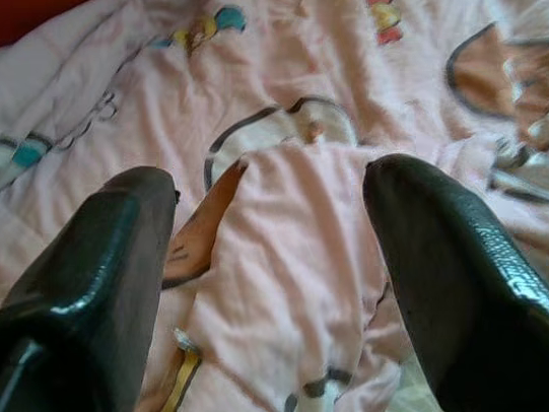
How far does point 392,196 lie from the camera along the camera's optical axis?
0.090 meters

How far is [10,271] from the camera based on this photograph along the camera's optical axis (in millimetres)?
356

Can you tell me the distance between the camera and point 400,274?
0.287 feet

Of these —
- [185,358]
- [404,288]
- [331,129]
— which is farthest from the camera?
[331,129]

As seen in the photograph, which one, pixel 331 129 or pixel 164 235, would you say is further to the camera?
pixel 331 129

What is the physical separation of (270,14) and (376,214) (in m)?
0.540

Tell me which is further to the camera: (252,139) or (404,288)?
(252,139)

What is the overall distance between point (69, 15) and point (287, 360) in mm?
510

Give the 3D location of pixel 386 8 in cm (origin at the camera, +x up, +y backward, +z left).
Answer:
(28.5, -58.8, -16.1)

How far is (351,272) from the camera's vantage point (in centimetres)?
30.0

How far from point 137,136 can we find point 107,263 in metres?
0.417

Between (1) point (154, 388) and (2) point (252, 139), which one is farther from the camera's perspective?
(2) point (252, 139)

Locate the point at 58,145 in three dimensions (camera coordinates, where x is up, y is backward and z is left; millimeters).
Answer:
(66, -440, 239)

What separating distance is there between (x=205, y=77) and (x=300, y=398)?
38.5cm

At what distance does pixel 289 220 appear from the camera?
314 millimetres

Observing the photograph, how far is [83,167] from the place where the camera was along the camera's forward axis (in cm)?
42.1

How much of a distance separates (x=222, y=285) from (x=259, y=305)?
30mm

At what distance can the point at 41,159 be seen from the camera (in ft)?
1.403

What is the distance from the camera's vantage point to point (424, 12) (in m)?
0.589

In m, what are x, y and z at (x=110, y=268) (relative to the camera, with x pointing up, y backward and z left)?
(-0.009, -0.059, 0.025)

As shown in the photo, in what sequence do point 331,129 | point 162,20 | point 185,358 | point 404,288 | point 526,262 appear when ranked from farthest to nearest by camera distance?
point 162,20, point 331,129, point 185,358, point 404,288, point 526,262

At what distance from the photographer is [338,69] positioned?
1.657 feet

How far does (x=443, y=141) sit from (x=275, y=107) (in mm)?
190
